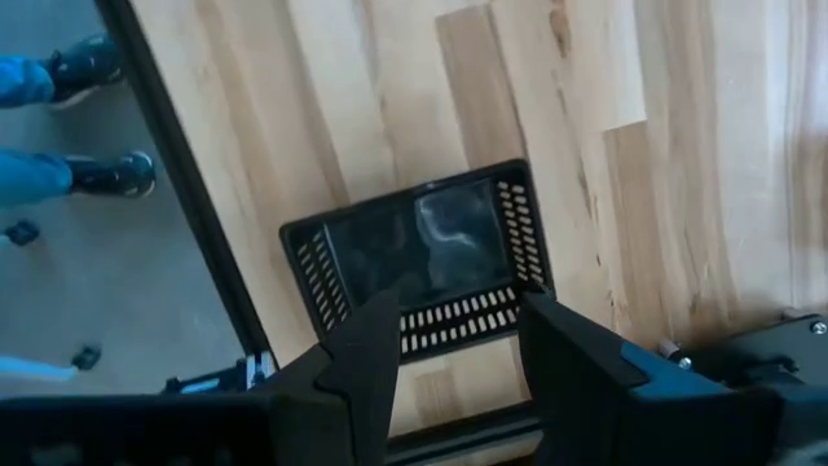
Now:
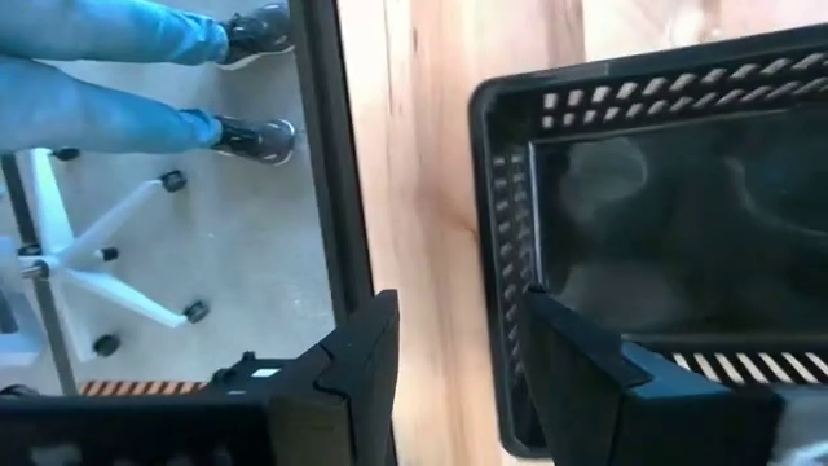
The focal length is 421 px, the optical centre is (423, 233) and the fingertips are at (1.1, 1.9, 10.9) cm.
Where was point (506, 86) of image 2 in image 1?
[297, 224]
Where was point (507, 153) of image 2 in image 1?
[310, 242]
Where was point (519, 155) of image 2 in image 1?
[319, 236]
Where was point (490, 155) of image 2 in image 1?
[295, 253]
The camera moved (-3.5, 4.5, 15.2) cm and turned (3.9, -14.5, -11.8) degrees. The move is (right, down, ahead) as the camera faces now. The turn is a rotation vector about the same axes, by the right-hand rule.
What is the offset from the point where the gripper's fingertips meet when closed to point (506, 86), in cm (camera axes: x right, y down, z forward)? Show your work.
Match in image 1: (297, 224)
Lens distortion: small
Corrected for the turn = (297, 224) rotated by (-3.9, 14.5, 11.8) degrees = (408, 239)
Disparity in y = 239 - 86 = 153 px
Pixels from centre = 239 - 233 = 6 px
Depth = (focal length × move down - pixels from centre × move ahead) / disparity = (421 × 4.5 - 6 × 15.2) / 153 = (1894.5 - 91.2) / 153 = 1803.3 / 153 = 11.8 cm
Right of the camera = (x - centre x) × depth / focal length = (506 - 423) × 11.8 / 421 = 2.3 cm
Down from the camera = (y - centre y) × depth / focal length = (86 - 233) × 11.8 / 421 = -4.1 cm
From the fingertips = (right, down, depth) - fingertips = (2.3, -4.1, 11.8) - (1.1, 1.9, 10.9) = (1.2, -6.0, 0.9) cm
Is that point where the fingertips would close? no
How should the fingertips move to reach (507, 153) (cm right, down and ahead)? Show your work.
Match in image 1: (310, 242)
Lens distortion: small
Corrected for the turn = (310, 242) rotated by (-3.9, 14.5, 11.8) degrees = (416, 258)
Disparity in y = 258 - 153 = 105 px
Pixels from centre = 258 - 233 = 25 px
Depth = (focal length × move down - pixels from centre × move ahead) / disparity = (421 × 4.5 - 25 × 15.2) / 105 = (1894.5 - 380) / 105 = 1514.5 / 105 = 14.4 cm
Right of the camera = (x - centre x) × depth / focal length = (507 - 423) × 14.4 / 421 = 2.9 cm
Down from the camera = (y - centre y) × depth / focal length = (153 - 233) × 14.4 / 421 = -2.7 cm
From the fingertips = (right, down, depth) - fingertips = (2.9, -2.7, 14.4) - (1.1, 1.9, 10.9) = (1.8, -4.6, 3.5) cm
Is that point where the fingertips would close? no
